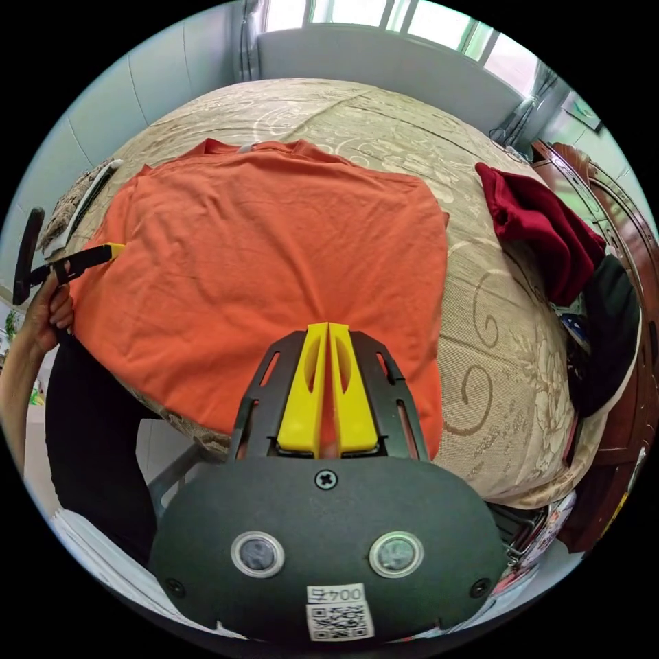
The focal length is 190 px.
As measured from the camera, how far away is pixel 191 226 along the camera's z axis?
0.230 meters

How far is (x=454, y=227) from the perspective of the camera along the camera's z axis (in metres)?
0.301

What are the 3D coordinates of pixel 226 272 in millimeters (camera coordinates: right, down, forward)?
(-142, -86, 229)

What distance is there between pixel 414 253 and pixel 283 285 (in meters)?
0.198

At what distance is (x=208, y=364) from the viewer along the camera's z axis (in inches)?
7.68

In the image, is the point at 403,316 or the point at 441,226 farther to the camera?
the point at 441,226

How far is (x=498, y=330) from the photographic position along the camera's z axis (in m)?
0.261

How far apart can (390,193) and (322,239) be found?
0.192m

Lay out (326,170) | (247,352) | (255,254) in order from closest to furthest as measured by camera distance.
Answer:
1. (247,352)
2. (255,254)
3. (326,170)

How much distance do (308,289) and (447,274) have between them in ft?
0.737

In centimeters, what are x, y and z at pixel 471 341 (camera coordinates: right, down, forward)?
(21.2, 0.8, 24.9)

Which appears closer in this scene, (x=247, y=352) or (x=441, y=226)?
(x=247, y=352)

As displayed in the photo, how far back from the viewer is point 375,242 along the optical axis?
261mm

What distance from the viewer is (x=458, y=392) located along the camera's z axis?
23.0 cm

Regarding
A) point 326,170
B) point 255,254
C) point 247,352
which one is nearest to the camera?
point 247,352

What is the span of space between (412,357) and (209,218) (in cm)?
36.8

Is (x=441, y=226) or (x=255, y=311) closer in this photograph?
(x=255, y=311)

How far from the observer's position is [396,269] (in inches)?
9.86

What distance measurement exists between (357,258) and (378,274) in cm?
3.6

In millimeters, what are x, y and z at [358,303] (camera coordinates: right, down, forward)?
(32, -40, 231)

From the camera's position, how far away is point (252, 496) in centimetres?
4.1

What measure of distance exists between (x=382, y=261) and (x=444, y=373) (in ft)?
0.581

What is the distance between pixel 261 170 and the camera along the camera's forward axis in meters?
0.281
